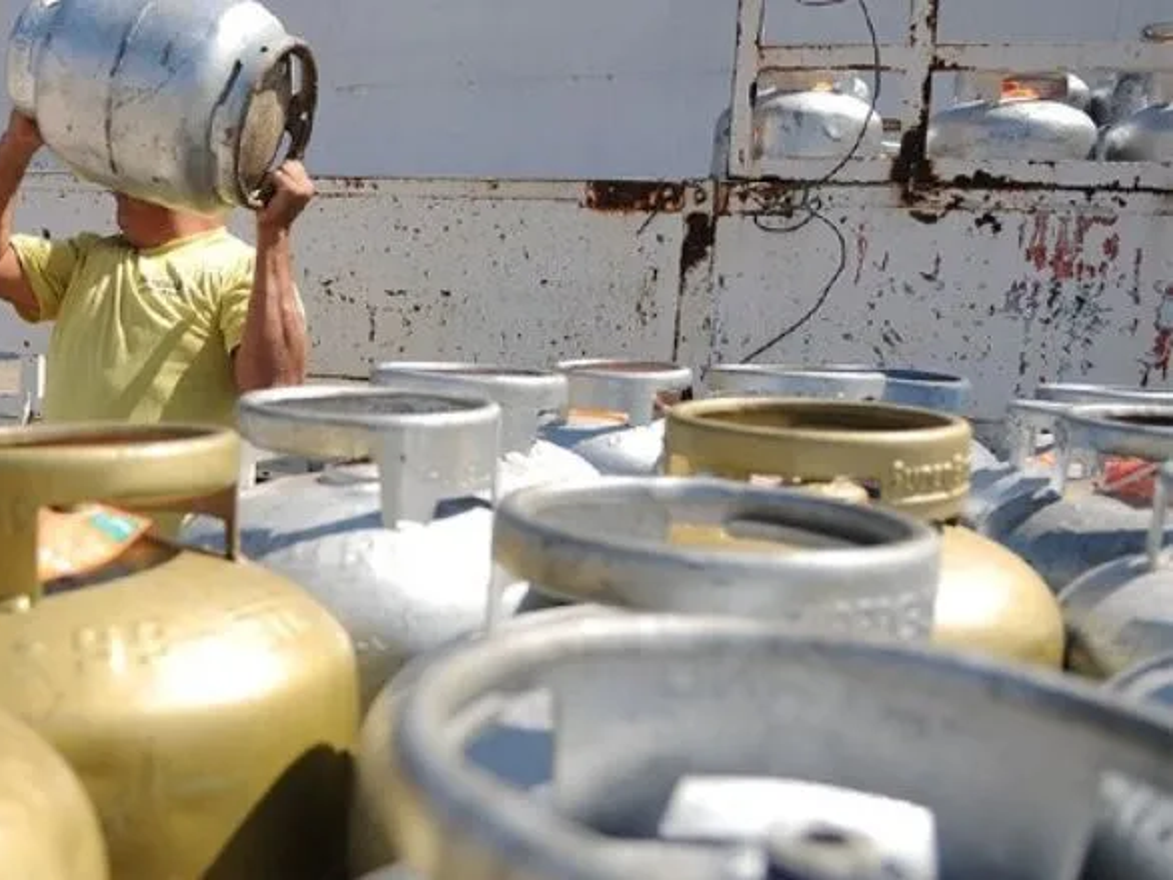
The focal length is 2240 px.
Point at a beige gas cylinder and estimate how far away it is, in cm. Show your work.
Location: (897, 483)
Edge pixels: (689, 403), (1061, 623)
Span in the image = √((1061 - 689)² + (623 - 403)²) = 432 px
Actual span ≈ 34.2 cm
Depth = focal length × actual span / span in the image = 2240 × 34.2 / 432 = 177.3 cm
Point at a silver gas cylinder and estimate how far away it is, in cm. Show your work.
Location: (373, 513)
Edge pixels: (289, 389), (457, 633)
Span in the image = √((457 - 289)² + (633 - 389)²) = 296 px
Actual span ≈ 24.3 cm
Depth = focal length × actual span / span in the image = 2240 × 24.3 / 296 = 183.9 cm
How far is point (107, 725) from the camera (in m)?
1.531
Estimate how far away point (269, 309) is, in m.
2.390
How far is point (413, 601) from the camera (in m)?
1.818
